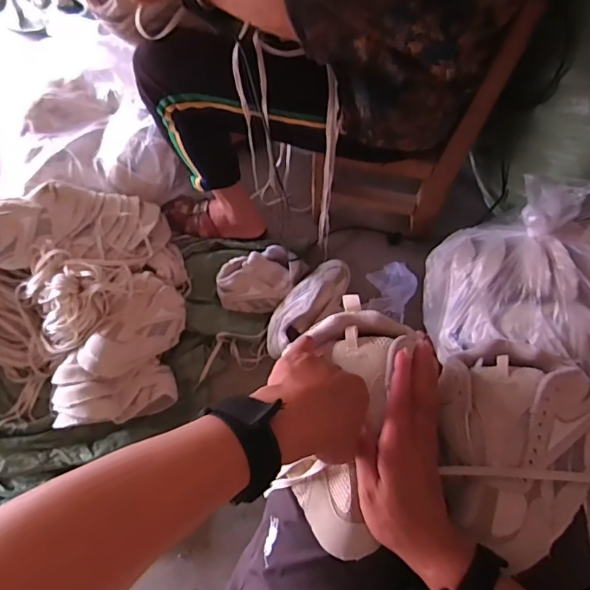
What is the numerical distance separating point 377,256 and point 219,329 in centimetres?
40.8

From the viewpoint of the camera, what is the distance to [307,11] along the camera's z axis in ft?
1.75

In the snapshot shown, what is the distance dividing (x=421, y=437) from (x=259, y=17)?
0.50 metres

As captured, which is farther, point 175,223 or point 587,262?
point 175,223

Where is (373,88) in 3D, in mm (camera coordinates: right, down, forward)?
(120, -312, 727)

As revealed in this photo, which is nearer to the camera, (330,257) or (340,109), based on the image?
(340,109)

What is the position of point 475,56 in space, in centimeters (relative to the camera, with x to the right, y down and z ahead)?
(26.3, -34.5, 69.3)

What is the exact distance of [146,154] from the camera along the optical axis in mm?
1072

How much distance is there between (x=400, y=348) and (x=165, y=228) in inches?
31.19

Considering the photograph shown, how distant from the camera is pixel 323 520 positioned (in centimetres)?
41.6

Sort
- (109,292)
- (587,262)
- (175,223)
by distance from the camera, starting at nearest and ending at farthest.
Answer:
(587,262), (109,292), (175,223)

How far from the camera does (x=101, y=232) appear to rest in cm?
93.9

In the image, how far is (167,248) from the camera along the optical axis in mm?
1060

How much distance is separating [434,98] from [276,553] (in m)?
0.67

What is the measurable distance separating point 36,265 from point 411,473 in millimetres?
734

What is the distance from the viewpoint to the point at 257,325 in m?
1.04

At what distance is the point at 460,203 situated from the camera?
112.5cm

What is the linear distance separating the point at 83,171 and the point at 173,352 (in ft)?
1.45

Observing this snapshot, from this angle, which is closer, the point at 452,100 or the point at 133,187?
the point at 452,100

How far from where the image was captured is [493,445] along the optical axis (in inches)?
17.36

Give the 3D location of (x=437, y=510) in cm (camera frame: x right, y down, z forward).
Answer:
(12.2, 18.3, 39.7)

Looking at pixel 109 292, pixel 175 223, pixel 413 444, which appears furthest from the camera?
pixel 175 223

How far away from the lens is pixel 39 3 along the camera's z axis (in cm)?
148.8
